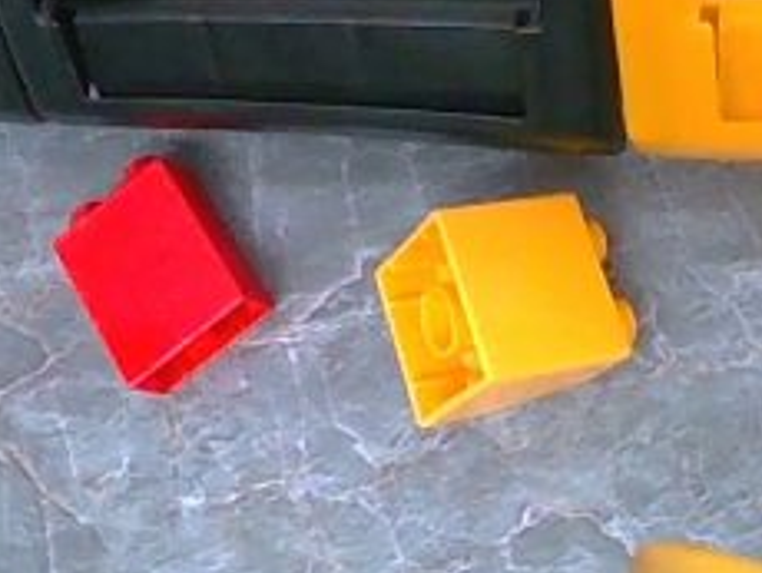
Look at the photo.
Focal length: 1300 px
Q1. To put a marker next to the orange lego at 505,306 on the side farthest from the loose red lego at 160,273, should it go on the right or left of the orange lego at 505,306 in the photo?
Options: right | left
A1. right

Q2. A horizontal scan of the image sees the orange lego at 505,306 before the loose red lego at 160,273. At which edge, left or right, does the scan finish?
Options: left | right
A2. left

